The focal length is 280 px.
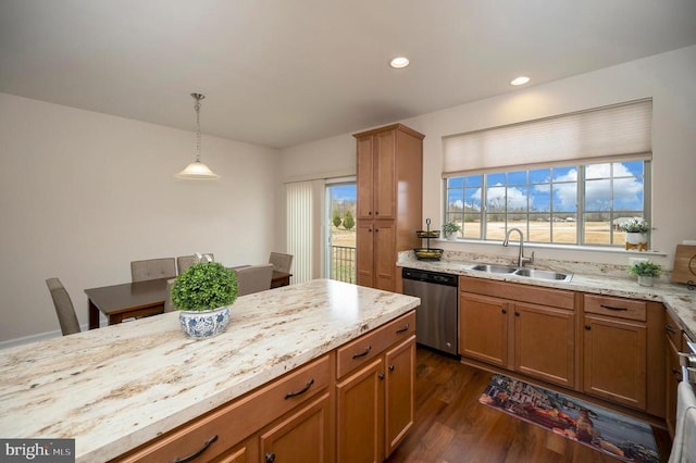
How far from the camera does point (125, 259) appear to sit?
3730mm

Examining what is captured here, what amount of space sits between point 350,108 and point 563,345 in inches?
122

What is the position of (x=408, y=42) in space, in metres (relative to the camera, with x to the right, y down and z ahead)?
(0.45, -1.41, 2.09)

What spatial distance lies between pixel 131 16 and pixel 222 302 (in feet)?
6.65

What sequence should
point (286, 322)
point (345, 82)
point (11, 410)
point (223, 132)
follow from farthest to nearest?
1. point (223, 132)
2. point (345, 82)
3. point (286, 322)
4. point (11, 410)

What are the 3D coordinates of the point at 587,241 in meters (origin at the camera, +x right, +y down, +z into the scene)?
(2.28, 0.10, 2.66)

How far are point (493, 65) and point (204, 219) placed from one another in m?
4.27

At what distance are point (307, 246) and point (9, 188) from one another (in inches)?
142

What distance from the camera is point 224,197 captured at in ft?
15.4

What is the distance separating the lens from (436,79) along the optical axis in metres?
2.65

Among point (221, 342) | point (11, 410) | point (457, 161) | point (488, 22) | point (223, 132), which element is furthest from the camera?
point (223, 132)

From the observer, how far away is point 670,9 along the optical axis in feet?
5.75

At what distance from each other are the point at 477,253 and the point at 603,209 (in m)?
1.16

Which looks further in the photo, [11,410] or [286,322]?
[286,322]

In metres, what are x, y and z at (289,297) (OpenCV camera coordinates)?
(-0.37, 0.42, 1.77)

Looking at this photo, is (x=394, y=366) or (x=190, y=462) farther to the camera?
(x=394, y=366)

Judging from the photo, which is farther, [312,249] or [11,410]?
[312,249]

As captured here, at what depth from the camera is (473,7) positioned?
1.74 meters

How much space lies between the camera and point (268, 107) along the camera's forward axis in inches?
131

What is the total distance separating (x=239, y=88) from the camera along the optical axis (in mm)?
2842

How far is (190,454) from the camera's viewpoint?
75 centimetres

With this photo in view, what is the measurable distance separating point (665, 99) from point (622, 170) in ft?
1.89

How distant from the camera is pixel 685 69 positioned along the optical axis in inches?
85.0
